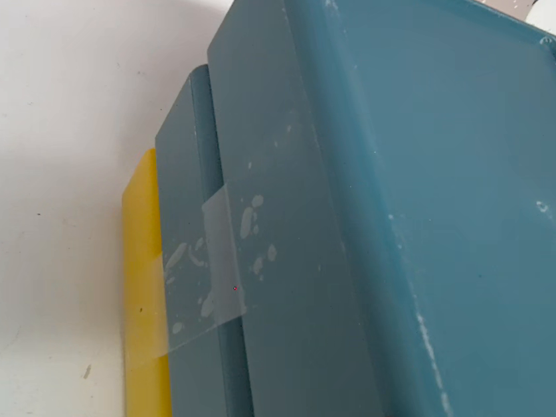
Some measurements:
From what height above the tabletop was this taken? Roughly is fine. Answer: 12 inches
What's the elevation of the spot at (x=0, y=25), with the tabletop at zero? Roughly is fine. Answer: 0 inches
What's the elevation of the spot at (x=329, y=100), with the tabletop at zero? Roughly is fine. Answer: 9 inches
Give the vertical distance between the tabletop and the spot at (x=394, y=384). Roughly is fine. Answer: 9 inches
